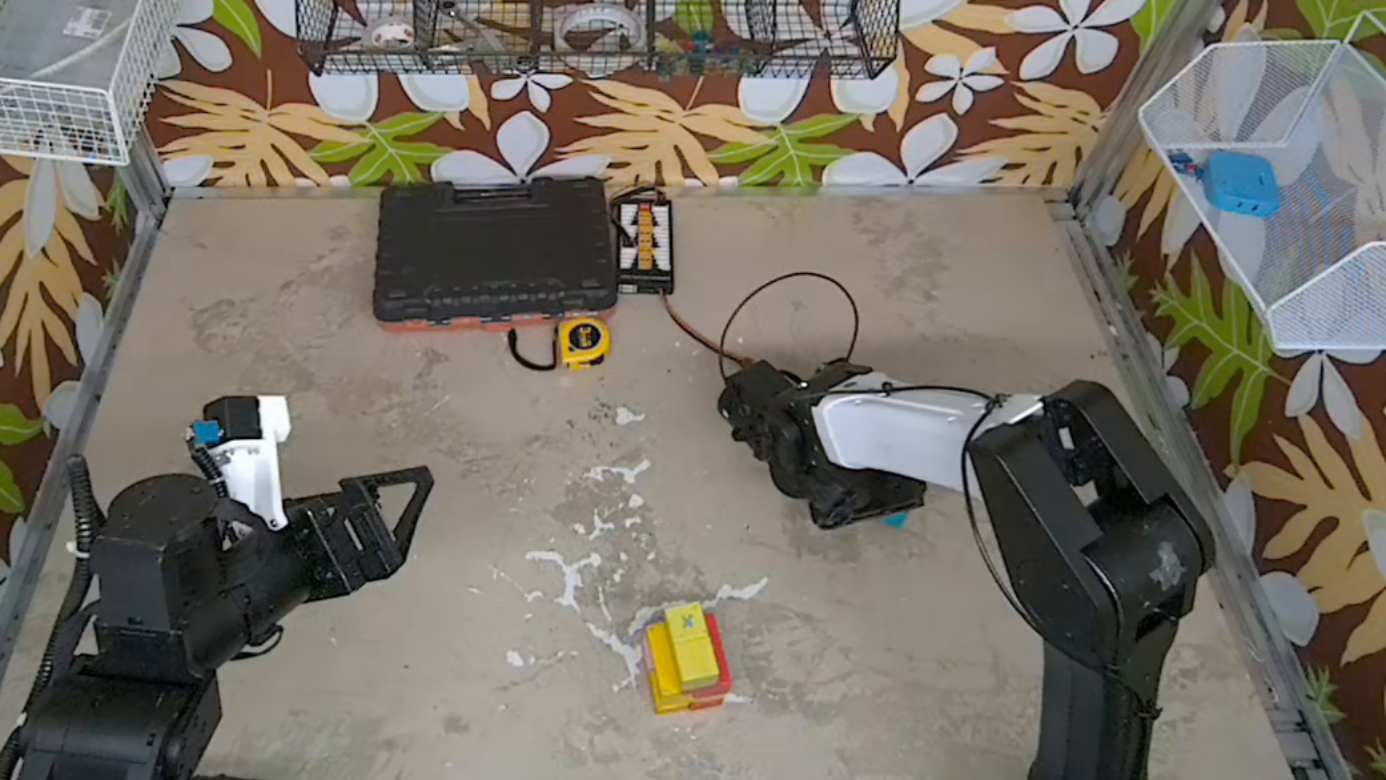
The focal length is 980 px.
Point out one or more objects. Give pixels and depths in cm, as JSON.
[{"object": "blue object in basket", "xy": [1236, 183], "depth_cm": 87.0}, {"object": "yellow tape measure", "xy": [585, 340], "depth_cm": 105.7}, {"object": "white mesh basket", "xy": [1312, 176], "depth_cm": 88.3}, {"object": "black battery holder box", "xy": [645, 228], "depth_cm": 116.8}, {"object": "white wire basket", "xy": [56, 19], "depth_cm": 87.9}, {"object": "black tool case", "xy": [497, 250], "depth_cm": 113.3}]
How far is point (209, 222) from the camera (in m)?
1.214
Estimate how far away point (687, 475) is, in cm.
98.4
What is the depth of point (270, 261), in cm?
117.5
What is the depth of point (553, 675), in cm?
86.3
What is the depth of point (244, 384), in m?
1.052
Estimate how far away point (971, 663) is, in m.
0.867
